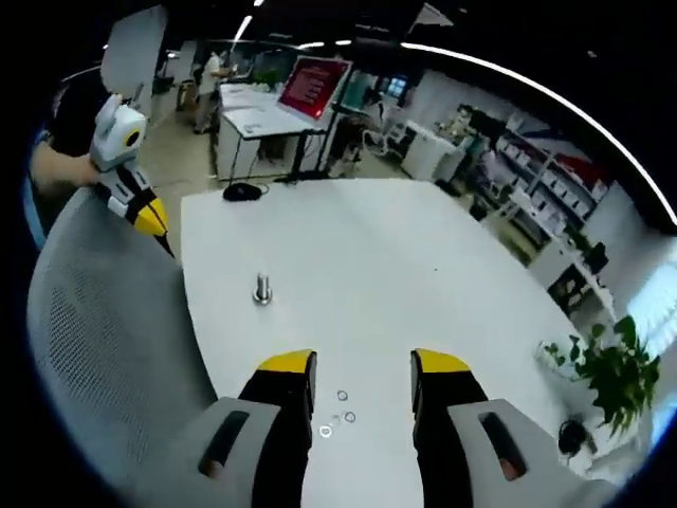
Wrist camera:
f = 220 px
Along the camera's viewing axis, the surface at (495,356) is 0.44 meters out.
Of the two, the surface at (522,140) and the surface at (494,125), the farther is the surface at (522,140).
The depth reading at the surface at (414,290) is 0.52 meters.
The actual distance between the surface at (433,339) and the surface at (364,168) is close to 3.18 meters.
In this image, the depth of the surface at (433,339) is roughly 0.43 meters.
